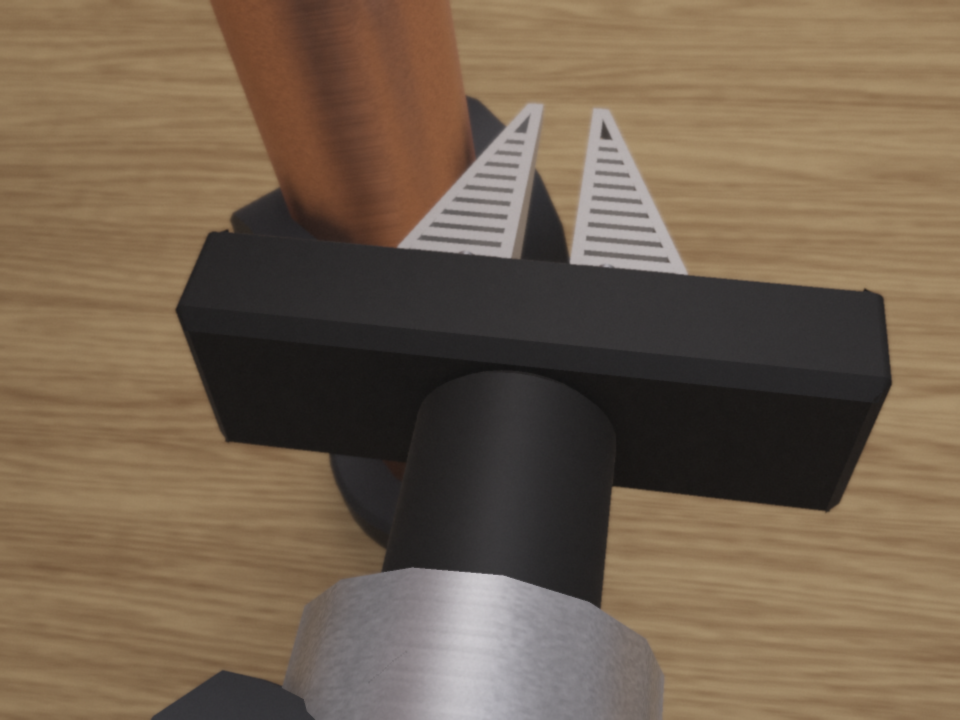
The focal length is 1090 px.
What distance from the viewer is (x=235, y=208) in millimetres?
737

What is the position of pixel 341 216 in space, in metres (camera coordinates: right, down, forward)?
(-0.049, -0.051, 0.388)

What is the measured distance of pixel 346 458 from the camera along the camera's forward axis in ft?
1.903

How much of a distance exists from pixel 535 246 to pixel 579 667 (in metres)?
0.263

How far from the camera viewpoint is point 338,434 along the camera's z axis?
0.274 m

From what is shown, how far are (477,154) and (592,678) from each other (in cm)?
27.2

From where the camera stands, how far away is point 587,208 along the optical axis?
0.292m

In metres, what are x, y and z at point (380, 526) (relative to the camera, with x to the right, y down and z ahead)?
(-0.051, 0.085, 0.559)

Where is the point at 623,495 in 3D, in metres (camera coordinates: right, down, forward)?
(0.078, 0.073, 0.590)

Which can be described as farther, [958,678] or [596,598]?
[958,678]

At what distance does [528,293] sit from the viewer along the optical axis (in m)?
0.249

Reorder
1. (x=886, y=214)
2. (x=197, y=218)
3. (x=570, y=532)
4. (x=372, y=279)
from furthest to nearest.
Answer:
(x=197, y=218) > (x=886, y=214) > (x=372, y=279) > (x=570, y=532)

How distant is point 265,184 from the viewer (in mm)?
746

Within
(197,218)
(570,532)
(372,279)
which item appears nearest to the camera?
(570,532)

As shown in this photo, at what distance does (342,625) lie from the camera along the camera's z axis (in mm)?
197

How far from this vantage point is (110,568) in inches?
23.52

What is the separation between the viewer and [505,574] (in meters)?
0.209

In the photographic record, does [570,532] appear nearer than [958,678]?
Yes

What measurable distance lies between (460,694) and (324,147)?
8.82 inches

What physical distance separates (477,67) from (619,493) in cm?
35.5

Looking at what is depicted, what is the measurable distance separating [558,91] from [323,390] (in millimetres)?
552

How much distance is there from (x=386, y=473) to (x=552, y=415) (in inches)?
13.73
